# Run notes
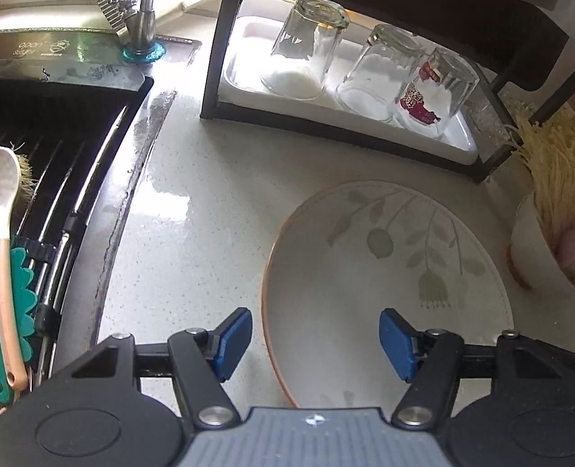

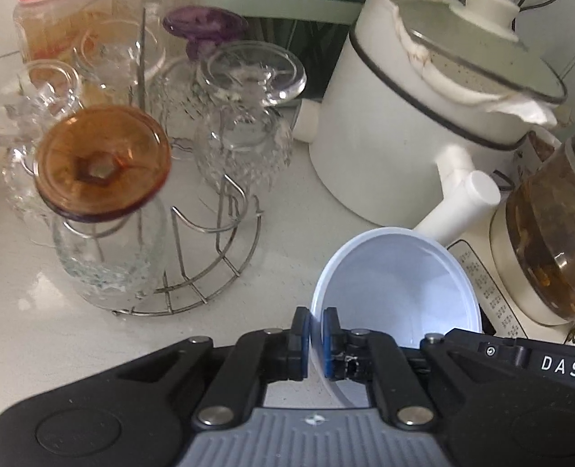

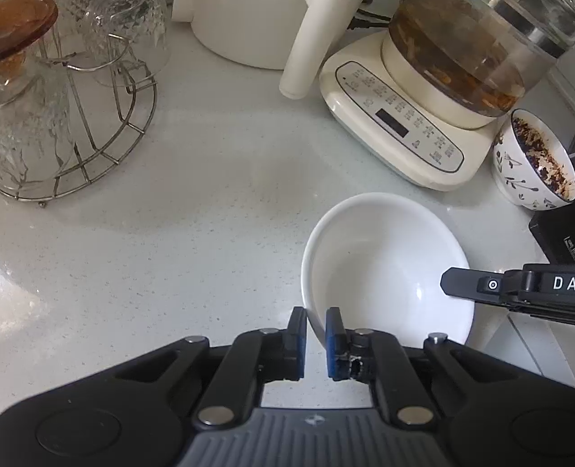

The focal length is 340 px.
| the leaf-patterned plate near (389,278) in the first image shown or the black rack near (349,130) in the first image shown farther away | The black rack |
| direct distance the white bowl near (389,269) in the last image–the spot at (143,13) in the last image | 0.249 metres |
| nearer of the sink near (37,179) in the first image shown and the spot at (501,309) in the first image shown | The spot at (501,309) in the first image shown |
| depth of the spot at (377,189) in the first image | 0.231 metres |
